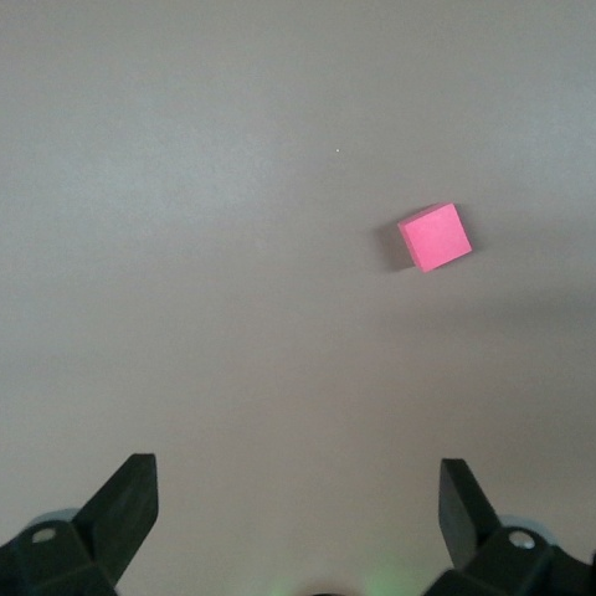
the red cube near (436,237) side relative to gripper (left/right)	right
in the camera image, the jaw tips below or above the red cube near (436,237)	below
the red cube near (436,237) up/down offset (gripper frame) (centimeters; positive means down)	-10.2
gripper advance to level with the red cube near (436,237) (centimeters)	38.7
